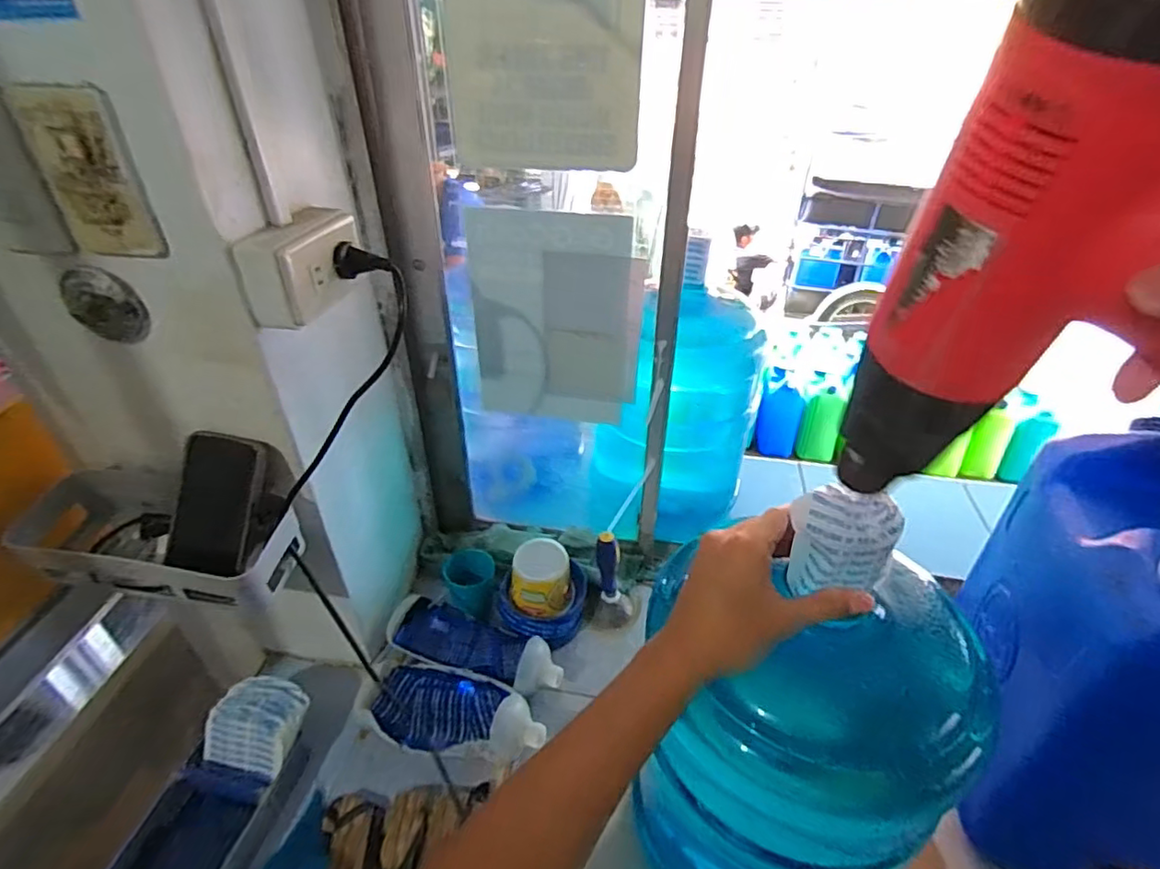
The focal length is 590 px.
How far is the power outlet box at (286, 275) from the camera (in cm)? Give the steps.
Opposite edges: (233, 244), (356, 244)
Real size ~ 11.7 cm
Apparent size = 356 - 233 = 123 px
Depth = focal length * real size / apparent size = 590 * 11.7 / 123 = 56.1 cm
